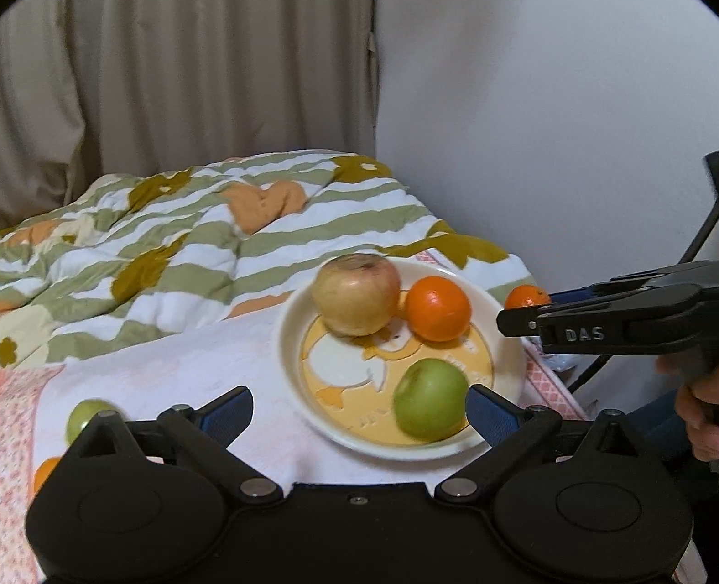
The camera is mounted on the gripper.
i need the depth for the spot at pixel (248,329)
305 millimetres.
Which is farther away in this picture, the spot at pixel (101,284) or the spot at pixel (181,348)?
The spot at pixel (101,284).
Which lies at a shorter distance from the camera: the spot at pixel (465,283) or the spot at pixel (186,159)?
The spot at pixel (465,283).
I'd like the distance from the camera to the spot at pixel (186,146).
1116 millimetres.
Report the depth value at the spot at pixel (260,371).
268 millimetres.
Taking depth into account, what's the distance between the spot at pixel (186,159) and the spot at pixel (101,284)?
774 millimetres.
